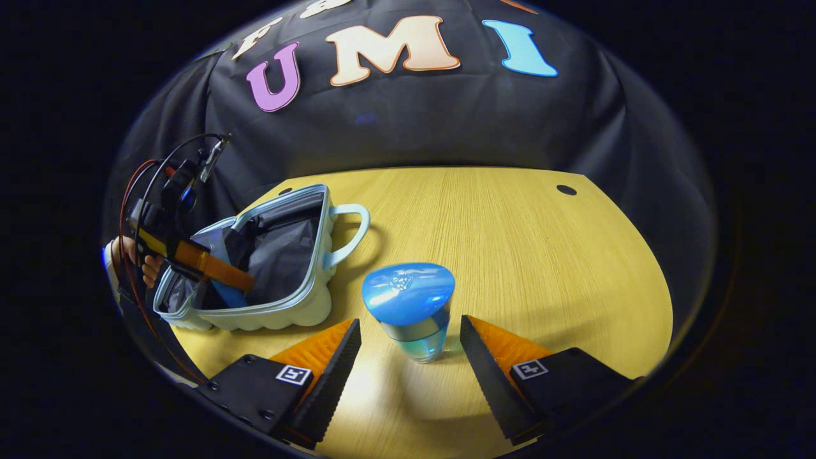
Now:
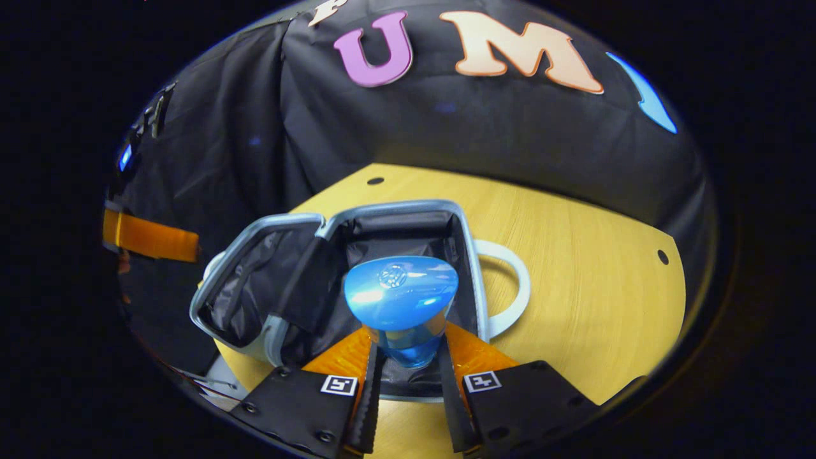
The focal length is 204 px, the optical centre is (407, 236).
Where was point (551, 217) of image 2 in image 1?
[423, 183]
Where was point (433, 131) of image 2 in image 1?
[321, 139]
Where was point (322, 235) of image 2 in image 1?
[233, 227]
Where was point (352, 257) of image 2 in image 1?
[257, 243]
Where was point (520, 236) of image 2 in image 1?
[389, 202]
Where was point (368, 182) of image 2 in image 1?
[279, 193]
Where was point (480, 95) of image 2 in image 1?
[353, 100]
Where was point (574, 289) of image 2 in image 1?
[441, 228]
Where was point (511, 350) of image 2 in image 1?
hidden
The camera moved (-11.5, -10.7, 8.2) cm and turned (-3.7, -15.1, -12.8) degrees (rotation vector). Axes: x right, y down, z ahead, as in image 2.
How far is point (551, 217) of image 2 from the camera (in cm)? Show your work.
In image 1: (423, 183)
Lens distortion: too large to triangulate
Depth by eye ≈ 36.5 cm
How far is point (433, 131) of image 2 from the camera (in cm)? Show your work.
In image 1: (321, 139)
Lens distortion: too large to triangulate
Depth by eye ≈ 50.7 cm
